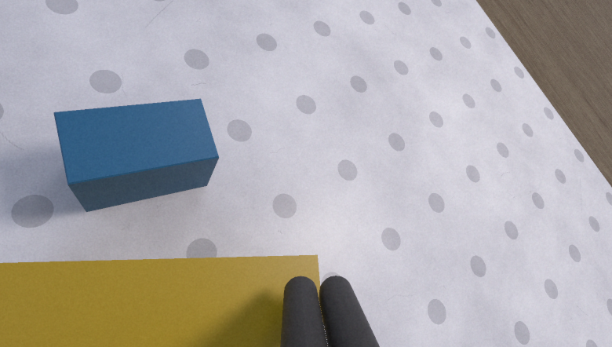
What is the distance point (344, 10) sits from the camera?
1.014 ft

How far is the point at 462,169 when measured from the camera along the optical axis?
296 mm

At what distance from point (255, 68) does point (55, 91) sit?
123mm

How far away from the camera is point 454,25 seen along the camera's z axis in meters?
0.377

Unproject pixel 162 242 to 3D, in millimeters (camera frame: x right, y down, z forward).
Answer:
(-78, 37, 179)

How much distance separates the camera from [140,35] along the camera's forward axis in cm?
21.8

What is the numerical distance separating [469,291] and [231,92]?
0.228 metres

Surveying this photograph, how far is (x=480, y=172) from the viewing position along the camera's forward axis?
30.5 cm

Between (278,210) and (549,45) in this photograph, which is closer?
(278,210)

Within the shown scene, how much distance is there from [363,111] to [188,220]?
0.531 ft

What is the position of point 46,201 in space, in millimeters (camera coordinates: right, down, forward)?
(-129, 14, 165)

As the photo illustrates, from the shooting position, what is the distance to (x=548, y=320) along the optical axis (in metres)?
0.273

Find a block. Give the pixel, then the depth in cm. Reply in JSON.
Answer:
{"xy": [133, 310], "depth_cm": 11.5}

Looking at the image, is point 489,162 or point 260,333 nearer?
point 260,333

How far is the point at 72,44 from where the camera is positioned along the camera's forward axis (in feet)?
0.650

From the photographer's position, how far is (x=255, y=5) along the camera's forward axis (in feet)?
0.877

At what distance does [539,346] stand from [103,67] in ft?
1.207
